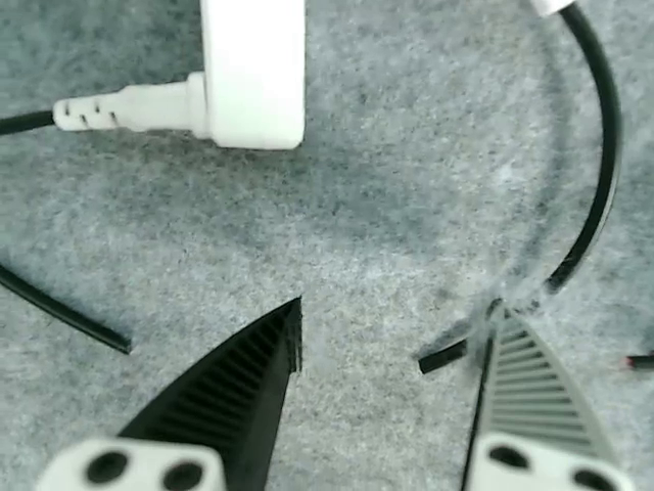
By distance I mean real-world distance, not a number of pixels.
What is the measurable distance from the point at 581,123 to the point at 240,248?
0.100m

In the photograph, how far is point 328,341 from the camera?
0.491ft

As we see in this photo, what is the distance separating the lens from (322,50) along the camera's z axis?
11.8 centimetres

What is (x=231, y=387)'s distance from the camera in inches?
3.77

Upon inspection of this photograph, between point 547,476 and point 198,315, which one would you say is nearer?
point 547,476

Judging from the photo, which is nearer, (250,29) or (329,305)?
(250,29)

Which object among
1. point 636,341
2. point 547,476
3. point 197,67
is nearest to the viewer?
point 547,476

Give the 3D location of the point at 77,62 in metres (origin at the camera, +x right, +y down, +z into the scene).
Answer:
(-0.065, -0.048, 0.121)

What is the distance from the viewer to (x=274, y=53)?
9.4cm

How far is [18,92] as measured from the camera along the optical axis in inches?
4.91

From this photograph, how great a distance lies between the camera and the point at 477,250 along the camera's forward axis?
136mm

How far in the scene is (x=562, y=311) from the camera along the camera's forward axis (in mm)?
142

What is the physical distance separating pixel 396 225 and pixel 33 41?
109 mm

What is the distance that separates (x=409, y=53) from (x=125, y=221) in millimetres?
93

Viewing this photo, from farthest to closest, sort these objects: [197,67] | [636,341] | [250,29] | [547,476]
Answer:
[636,341] → [197,67] → [250,29] → [547,476]

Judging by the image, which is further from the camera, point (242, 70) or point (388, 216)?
point (388, 216)

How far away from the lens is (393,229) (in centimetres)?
13.4

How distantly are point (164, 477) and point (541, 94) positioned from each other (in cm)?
11.9

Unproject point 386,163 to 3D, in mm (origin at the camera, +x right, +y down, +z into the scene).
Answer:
(17, -23, 128)

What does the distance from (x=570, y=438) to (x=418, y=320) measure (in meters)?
0.069

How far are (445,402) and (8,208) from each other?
149mm

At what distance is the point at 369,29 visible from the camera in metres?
0.116

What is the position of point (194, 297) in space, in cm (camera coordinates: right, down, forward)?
(-4.2, 1.6, 14.6)
